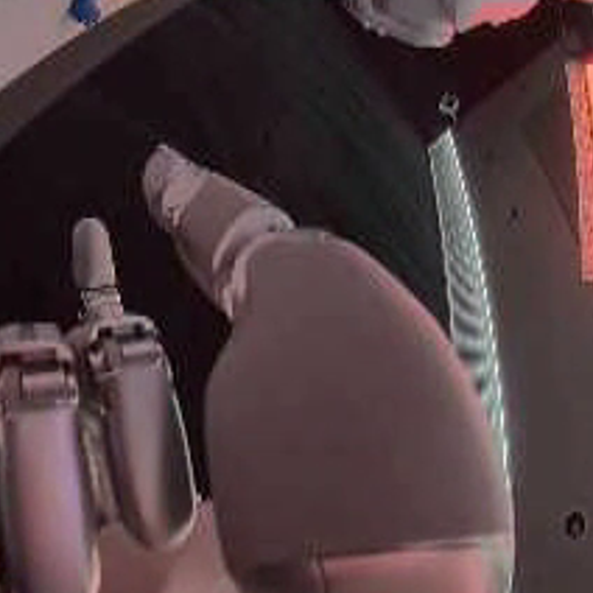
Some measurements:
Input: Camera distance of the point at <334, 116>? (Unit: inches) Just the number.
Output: 68.4
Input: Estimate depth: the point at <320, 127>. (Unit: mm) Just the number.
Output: 1609
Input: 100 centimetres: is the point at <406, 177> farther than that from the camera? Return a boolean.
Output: True
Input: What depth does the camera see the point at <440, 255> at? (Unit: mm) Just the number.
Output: 2244
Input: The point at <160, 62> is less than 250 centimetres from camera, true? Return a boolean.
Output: True
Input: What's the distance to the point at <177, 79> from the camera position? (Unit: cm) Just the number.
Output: 107.1
